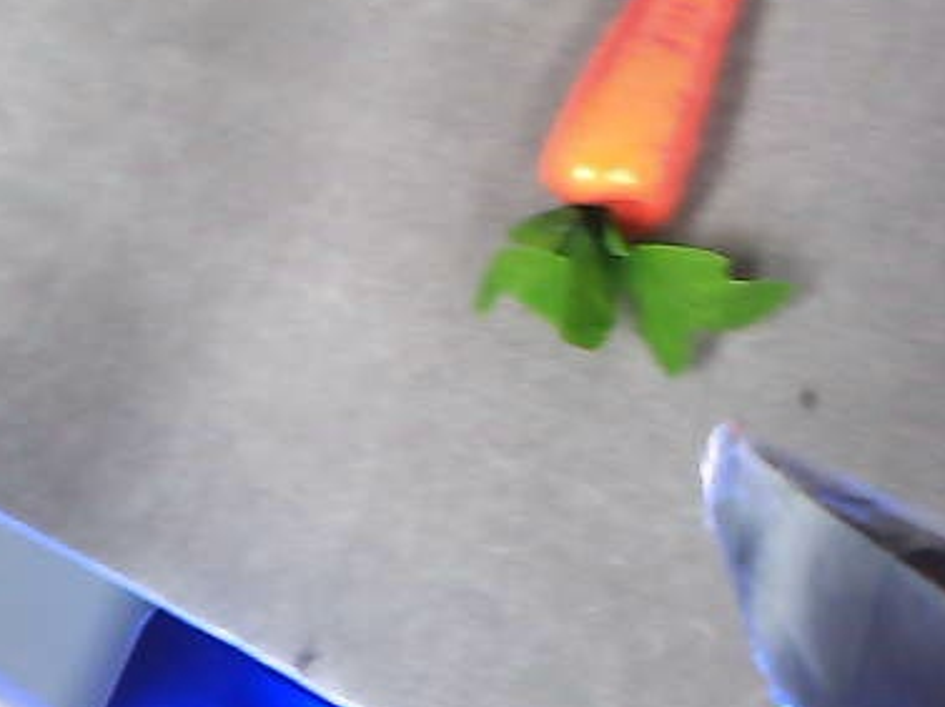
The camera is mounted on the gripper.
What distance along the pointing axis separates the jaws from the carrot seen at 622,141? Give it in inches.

Roughly 7.5 in.

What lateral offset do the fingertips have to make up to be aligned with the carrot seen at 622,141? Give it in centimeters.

Close to 8.3 cm to the right.

